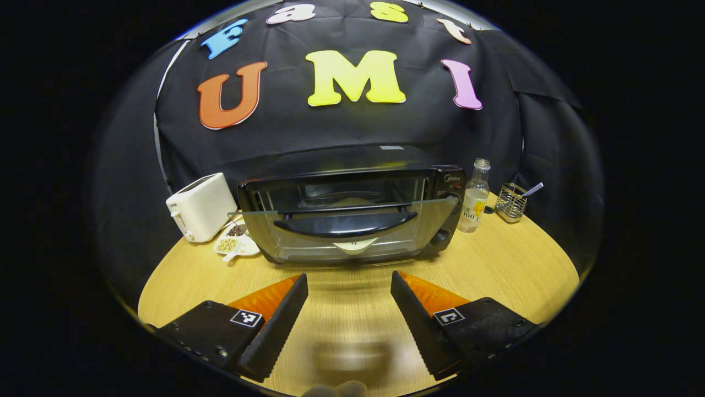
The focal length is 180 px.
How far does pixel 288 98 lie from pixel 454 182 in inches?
21.28

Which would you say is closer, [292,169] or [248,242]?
[292,169]

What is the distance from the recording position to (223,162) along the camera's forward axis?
477 mm

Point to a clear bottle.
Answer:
[475, 196]

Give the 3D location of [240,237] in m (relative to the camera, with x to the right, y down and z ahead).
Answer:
(-0.256, 0.092, 0.340)

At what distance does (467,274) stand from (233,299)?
0.404m

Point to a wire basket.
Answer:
(510, 203)

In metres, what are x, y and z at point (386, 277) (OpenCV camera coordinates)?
(0.057, 0.136, 0.257)

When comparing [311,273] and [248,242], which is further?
[248,242]

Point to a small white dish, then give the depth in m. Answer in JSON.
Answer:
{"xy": [234, 242], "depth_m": 0.328}

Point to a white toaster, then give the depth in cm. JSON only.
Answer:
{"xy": [201, 207], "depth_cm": 31.7}

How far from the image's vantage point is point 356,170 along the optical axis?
20.4 cm

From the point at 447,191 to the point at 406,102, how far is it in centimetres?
45.9

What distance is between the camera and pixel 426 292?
0.100m

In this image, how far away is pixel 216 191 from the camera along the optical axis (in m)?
0.387

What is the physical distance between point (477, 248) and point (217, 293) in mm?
512

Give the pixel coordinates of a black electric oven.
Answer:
[352, 215]

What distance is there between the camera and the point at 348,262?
28.0cm

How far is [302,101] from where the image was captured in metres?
0.454

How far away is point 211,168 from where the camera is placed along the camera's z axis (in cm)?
47.4

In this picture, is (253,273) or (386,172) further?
(253,273)

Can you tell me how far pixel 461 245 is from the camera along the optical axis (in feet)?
0.970
